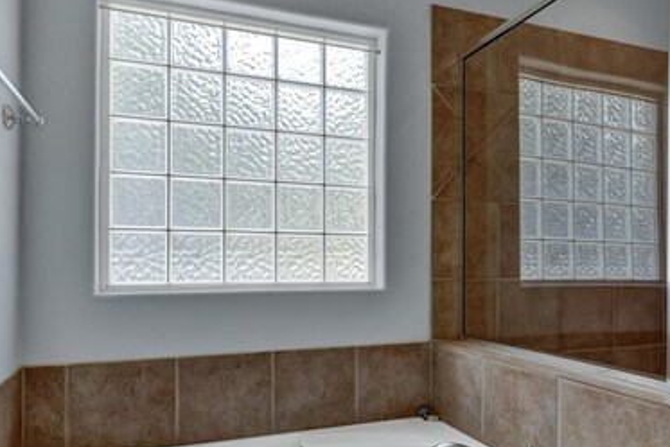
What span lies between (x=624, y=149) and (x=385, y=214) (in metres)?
0.82

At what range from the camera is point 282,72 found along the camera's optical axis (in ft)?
6.46

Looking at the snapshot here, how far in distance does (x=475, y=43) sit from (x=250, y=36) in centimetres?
91

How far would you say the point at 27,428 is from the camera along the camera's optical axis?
1516mm

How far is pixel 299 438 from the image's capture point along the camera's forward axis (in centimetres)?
170

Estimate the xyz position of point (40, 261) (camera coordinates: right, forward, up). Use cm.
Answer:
(-89, 157, -12)

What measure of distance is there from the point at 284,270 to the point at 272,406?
0.49 metres

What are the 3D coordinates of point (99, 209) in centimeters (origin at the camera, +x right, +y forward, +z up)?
(-76, 169, 4)

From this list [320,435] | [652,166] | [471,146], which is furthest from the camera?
[471,146]

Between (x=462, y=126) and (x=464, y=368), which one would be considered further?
(x=462, y=126)

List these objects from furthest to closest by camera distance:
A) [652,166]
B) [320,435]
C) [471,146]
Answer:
[471,146] → [320,435] → [652,166]

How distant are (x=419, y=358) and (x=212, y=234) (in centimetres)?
92

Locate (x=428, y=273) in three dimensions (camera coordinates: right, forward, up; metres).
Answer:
(0.37, 2.05, -0.20)

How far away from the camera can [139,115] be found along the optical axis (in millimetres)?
1772

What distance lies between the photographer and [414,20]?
212 centimetres

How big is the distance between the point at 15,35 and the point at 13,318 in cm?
81

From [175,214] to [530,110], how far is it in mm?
1330

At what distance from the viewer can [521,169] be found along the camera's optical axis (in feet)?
6.45

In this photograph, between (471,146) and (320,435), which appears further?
(471,146)

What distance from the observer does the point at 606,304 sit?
5.52 feet

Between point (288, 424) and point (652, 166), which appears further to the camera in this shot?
point (288, 424)

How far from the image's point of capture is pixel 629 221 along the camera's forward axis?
5.17 feet

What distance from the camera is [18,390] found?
1.51 meters
